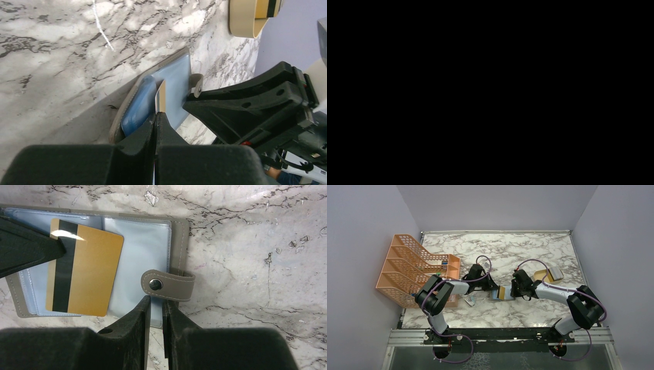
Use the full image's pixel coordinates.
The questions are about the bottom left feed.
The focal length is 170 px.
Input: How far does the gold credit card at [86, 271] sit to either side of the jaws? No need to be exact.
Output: left 0.06 metres
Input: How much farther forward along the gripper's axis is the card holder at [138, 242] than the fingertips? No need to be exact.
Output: 0.03 metres
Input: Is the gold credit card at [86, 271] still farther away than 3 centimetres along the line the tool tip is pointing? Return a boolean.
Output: false
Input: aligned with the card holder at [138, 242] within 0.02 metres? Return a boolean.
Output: false
